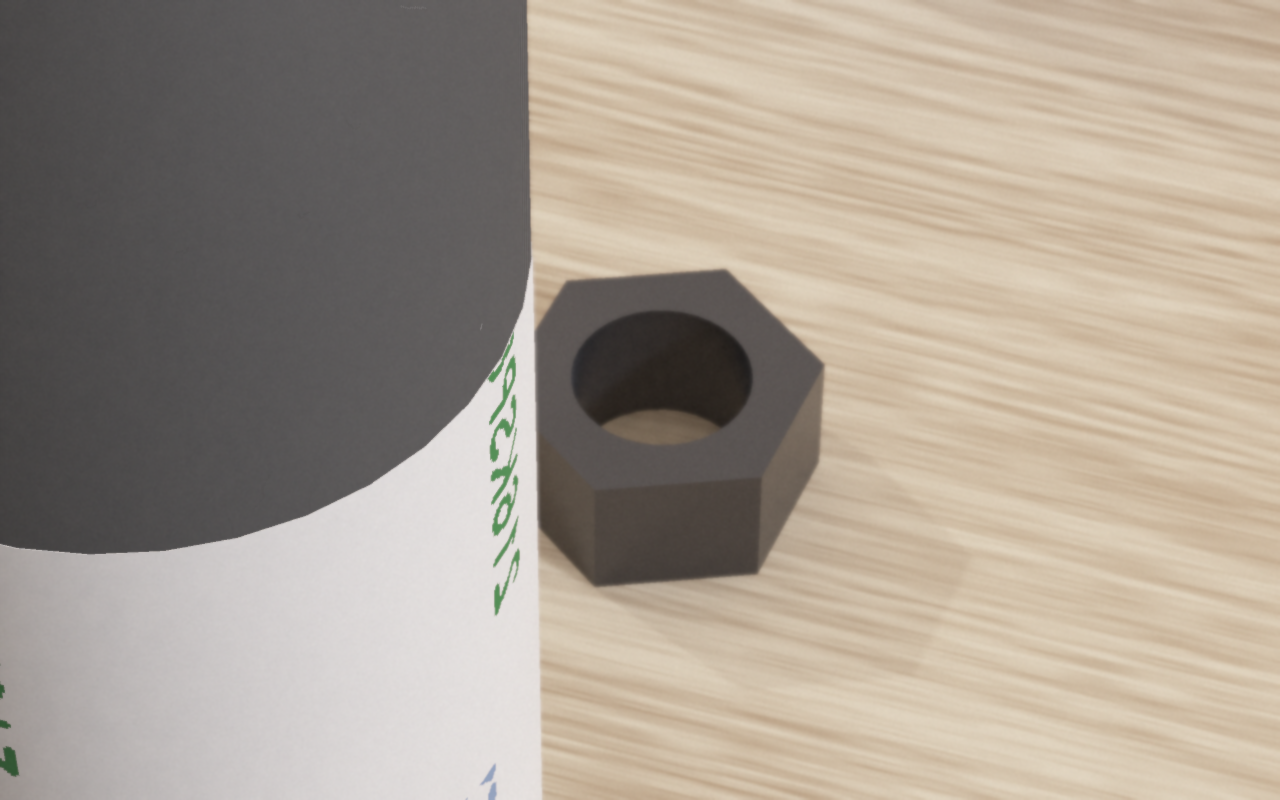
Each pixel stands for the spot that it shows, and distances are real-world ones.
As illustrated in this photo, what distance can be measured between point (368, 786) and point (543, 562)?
0.523ft

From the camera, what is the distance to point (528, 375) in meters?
0.404

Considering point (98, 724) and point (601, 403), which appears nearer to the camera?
point (98, 724)

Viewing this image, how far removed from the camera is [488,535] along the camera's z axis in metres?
0.403

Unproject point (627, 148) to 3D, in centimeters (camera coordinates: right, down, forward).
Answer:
(-0.2, -3.7, 62.2)

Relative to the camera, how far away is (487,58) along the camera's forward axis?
0.362 metres

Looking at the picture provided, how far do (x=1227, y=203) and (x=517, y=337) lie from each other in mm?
243

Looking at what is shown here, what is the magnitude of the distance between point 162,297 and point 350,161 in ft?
0.064

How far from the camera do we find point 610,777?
54.4 centimetres

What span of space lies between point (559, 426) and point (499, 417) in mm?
163

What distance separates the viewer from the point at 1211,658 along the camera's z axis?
55.8cm

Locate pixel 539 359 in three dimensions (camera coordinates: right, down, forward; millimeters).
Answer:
(-14, -5, 566)

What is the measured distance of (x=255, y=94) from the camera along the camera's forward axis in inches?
13.55

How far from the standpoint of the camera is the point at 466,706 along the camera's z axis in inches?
16.39

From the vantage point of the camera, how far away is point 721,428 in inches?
23.02

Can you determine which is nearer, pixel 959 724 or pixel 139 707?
pixel 139 707

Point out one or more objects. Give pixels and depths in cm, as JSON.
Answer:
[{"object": "nut", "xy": [683, 368], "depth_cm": 58.0}]

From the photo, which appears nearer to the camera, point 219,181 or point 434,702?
point 219,181
